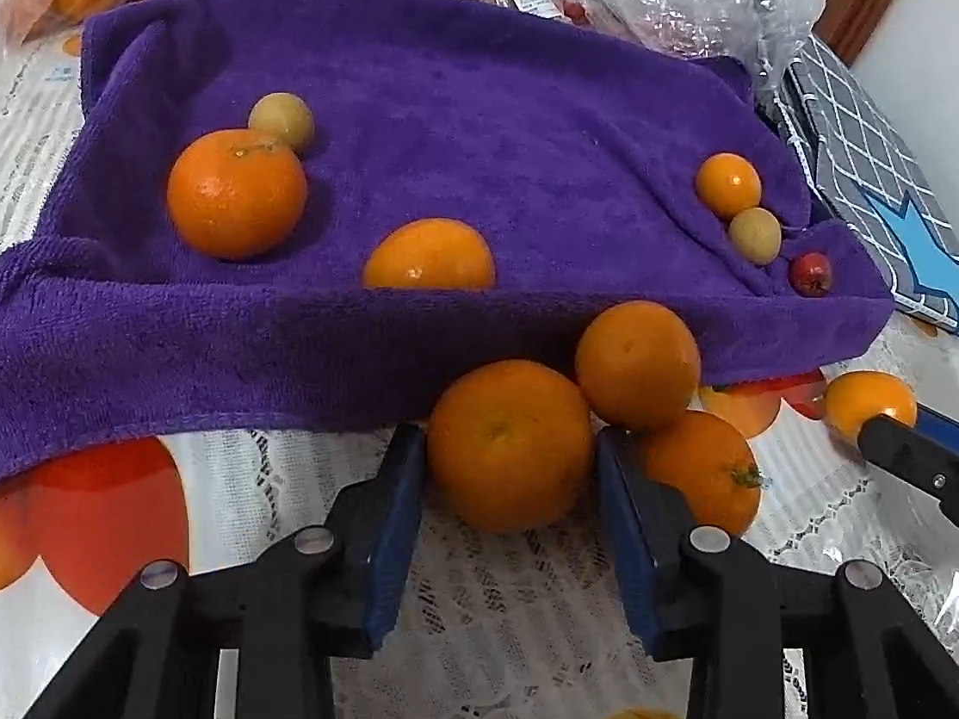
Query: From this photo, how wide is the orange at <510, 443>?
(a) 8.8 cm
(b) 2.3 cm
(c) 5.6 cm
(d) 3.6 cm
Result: (d) 3.6 cm
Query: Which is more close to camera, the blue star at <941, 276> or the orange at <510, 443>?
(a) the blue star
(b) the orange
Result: (b) the orange
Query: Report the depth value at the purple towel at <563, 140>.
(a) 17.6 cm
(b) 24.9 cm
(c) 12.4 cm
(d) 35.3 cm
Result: (b) 24.9 cm
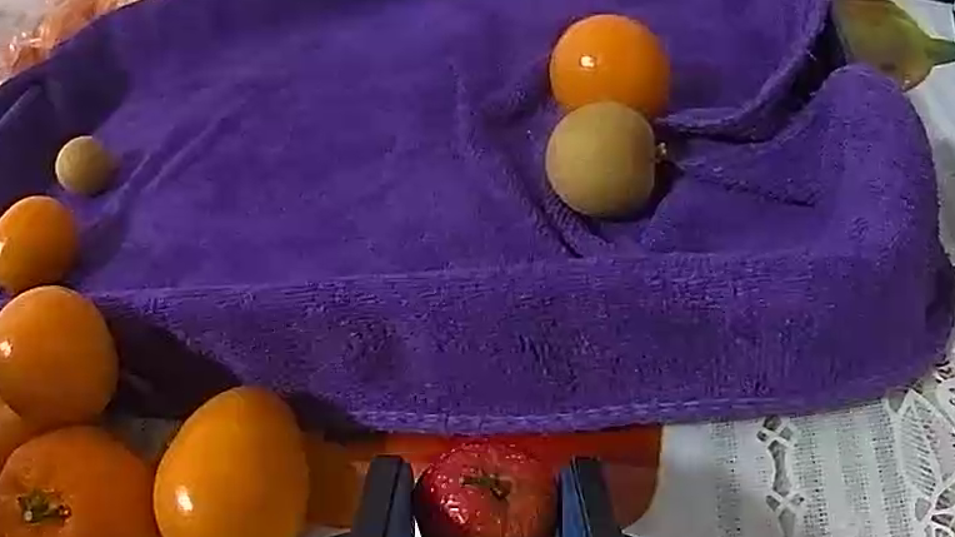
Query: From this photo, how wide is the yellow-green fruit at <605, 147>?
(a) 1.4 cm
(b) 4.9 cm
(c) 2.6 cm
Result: (c) 2.6 cm
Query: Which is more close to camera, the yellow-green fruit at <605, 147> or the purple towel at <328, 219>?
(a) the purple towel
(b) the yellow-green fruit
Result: (b) the yellow-green fruit
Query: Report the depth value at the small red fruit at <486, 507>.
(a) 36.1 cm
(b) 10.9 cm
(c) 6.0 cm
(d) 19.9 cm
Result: (b) 10.9 cm
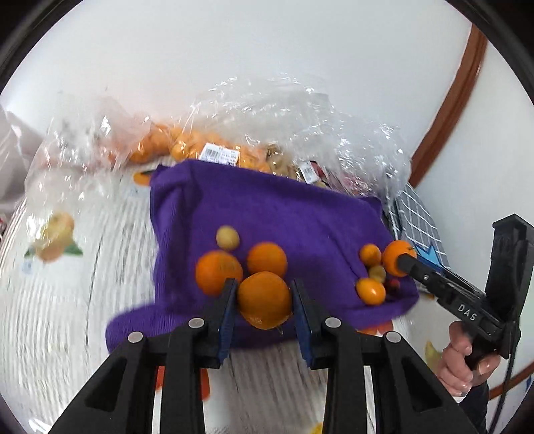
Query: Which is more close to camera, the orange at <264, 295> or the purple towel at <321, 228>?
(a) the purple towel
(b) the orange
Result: (b) the orange
